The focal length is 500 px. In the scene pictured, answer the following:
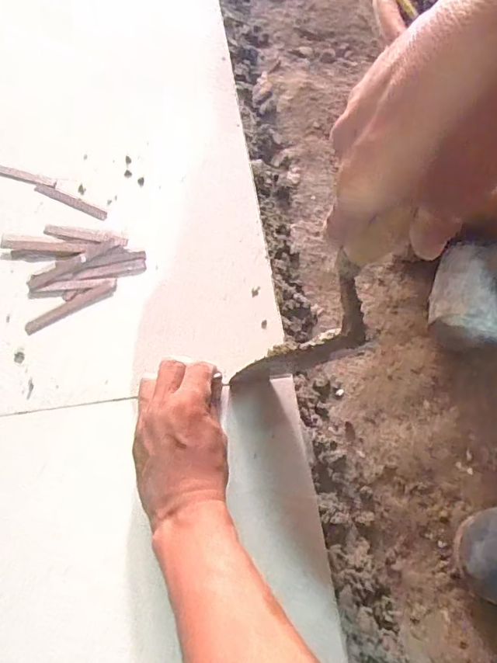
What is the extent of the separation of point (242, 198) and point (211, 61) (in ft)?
0.653

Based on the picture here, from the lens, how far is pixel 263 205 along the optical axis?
0.536m

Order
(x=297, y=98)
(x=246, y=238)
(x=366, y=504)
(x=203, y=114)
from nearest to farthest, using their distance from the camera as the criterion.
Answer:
1. (x=366, y=504)
2. (x=246, y=238)
3. (x=203, y=114)
4. (x=297, y=98)

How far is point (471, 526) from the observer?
42.4 centimetres

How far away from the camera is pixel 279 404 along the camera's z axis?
1.463ft

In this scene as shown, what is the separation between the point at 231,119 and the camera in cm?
56.5

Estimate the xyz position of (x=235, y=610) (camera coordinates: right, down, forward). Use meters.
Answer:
(-0.006, 0.140, 0.253)

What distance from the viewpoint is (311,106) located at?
24.47 inches

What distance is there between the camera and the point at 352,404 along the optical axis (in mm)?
481

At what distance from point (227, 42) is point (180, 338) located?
0.394 m

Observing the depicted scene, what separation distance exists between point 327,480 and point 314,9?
622 millimetres

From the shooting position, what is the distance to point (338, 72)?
65.7 cm

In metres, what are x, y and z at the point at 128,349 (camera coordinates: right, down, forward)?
(-0.110, 0.017, 0.463)

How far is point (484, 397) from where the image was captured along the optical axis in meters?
0.492

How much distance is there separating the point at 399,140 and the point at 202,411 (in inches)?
9.23

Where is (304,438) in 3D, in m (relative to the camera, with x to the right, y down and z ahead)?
(0.048, 0.093, 0.440)

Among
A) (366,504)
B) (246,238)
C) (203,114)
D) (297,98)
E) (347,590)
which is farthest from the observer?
(297,98)

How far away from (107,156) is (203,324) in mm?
220

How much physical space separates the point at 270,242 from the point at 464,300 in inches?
7.54

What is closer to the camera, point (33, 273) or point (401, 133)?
point (401, 133)

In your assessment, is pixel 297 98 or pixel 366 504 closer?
pixel 366 504

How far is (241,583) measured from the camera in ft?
0.908
